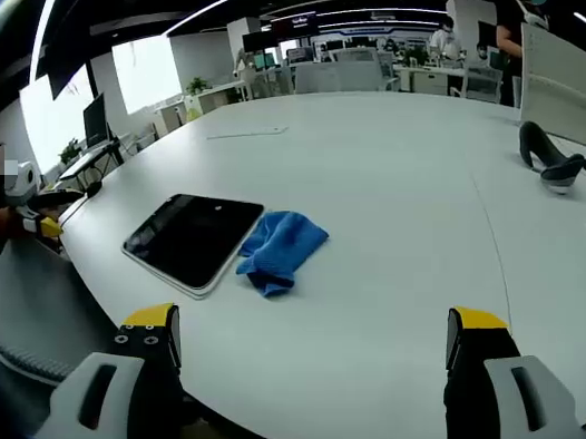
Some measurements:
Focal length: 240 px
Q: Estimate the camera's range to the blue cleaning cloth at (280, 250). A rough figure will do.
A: 24 cm
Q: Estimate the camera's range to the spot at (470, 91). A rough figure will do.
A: 183 cm
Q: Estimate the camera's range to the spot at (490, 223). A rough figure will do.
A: 22 cm
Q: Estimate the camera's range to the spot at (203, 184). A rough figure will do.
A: 45 cm
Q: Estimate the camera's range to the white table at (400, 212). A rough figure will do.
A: 28 cm
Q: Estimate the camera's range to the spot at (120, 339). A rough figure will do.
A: 7 cm
